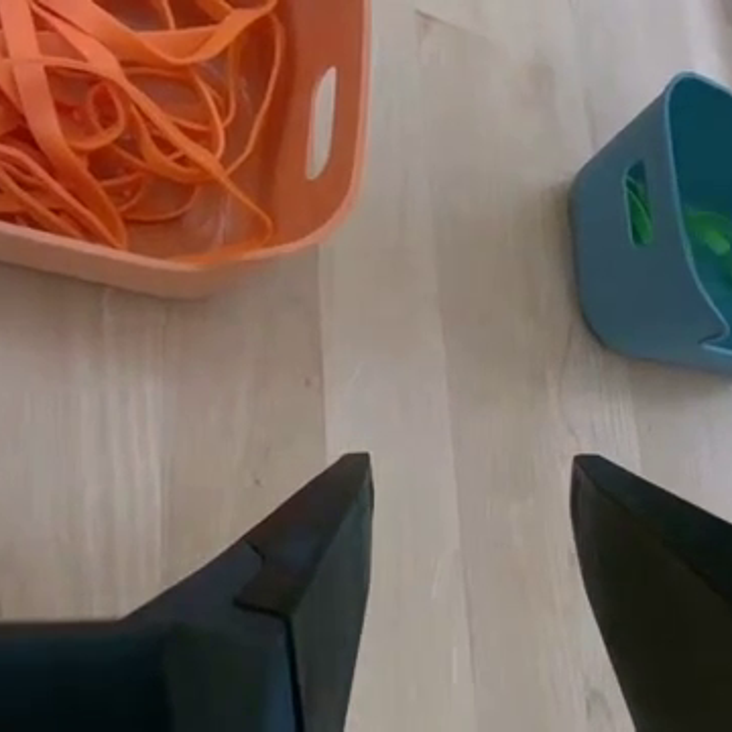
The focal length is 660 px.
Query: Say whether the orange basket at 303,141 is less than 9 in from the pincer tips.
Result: Yes
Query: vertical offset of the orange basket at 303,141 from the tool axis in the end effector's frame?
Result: Up: 2.0 in
